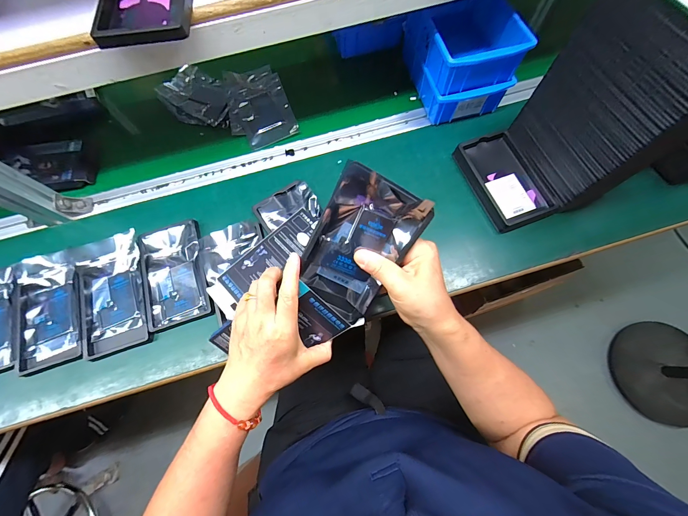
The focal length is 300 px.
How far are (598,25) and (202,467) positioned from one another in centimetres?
62.8

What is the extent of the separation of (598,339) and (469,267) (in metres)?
0.917

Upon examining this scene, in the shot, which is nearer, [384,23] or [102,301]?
[102,301]

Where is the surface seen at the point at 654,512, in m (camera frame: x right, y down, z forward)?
(0.203, 0.166, 0.194)

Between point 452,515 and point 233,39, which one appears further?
point 233,39

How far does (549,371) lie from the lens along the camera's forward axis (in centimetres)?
108.9

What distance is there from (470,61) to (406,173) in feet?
0.561

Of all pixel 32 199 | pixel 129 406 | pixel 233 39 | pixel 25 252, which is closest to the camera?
pixel 233 39

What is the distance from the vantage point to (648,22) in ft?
0.931

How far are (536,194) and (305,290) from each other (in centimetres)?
40.4

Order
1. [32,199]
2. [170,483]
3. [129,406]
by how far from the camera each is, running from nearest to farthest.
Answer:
[170,483], [32,199], [129,406]

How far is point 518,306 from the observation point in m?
1.115

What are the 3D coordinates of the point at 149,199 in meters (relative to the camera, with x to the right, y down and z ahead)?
(-0.339, -0.103, 0.518)

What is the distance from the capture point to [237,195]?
49.9cm

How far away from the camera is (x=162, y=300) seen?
0.448 metres

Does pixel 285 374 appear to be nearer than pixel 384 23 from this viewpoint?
Yes

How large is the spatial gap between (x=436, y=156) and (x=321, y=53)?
374mm

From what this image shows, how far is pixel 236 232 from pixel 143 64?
0.232 meters

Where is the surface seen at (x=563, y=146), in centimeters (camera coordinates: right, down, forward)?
(30.9, -15.7, 41.9)

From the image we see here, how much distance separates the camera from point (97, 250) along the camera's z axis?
0.453 metres

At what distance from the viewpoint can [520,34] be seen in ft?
1.452

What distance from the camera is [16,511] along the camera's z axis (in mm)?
652

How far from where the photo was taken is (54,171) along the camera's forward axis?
498 millimetres
